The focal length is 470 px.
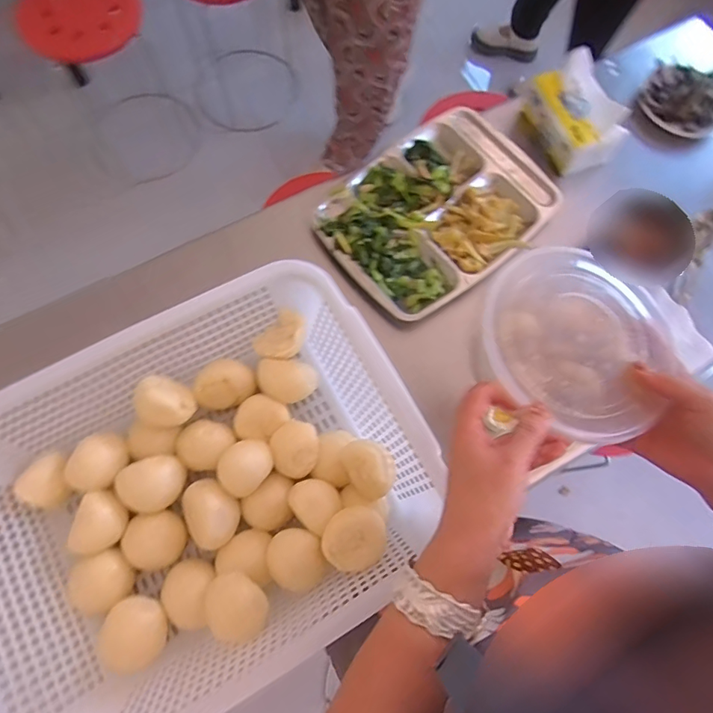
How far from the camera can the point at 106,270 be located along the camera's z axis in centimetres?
164.2

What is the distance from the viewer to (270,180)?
1736 millimetres

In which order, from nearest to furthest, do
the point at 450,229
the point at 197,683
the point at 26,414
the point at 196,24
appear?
the point at 197,683, the point at 26,414, the point at 450,229, the point at 196,24

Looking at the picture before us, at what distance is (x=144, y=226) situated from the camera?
164.2 cm

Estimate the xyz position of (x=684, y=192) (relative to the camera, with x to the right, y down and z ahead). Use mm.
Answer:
(575, -288, 823)

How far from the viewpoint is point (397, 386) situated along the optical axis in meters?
0.510

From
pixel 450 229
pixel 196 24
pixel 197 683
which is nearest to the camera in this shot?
pixel 197 683

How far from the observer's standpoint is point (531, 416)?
34.1 centimetres

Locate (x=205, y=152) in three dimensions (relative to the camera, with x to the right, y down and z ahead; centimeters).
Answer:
(-51.2, -69.2, 159.6)

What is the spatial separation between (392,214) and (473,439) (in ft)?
1.443

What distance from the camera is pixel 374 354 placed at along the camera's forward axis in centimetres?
52.0

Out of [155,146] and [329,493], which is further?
[155,146]

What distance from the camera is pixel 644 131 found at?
81.1 cm

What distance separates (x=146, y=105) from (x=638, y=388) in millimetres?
1620

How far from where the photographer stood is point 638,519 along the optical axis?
1222 mm

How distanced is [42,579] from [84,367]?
241 mm

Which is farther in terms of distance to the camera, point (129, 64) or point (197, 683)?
point (129, 64)

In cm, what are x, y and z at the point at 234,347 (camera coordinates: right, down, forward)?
(-15.9, -1.1, 61.0)

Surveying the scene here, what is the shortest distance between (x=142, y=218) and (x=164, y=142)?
266 millimetres

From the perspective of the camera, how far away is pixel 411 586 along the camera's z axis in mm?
311

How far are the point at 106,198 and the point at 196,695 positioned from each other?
156.7 cm

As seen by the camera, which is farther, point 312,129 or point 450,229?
point 312,129

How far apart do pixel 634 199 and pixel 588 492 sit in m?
0.851
